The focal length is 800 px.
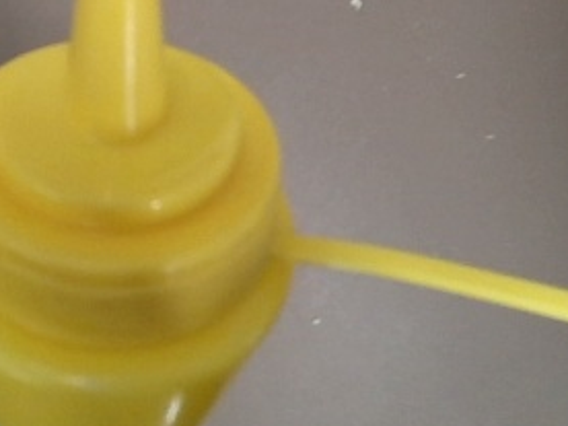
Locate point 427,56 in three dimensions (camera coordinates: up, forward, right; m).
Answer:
(0.068, 0.349, 0.061)

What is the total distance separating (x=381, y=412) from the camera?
1.442 ft

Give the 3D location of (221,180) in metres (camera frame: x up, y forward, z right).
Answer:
(0.005, 0.118, -0.009)

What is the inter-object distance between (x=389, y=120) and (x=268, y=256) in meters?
0.237

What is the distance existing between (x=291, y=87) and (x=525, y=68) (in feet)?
0.361

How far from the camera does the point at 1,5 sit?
280mm

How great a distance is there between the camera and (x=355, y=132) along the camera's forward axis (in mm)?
355

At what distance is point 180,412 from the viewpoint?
0.118 metres

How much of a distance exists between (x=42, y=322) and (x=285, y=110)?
0.247 m

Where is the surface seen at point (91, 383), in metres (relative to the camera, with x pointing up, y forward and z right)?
(-0.023, 0.106, -0.026)

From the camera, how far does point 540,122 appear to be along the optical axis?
385 mm

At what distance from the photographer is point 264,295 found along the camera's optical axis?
12.4 centimetres

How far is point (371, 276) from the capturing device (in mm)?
396

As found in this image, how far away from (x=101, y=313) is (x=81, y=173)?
18 mm

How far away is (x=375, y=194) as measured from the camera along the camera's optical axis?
0.374 m

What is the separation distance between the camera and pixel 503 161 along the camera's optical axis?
388 millimetres

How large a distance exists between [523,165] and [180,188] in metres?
0.310

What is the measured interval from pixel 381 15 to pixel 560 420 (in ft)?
0.897
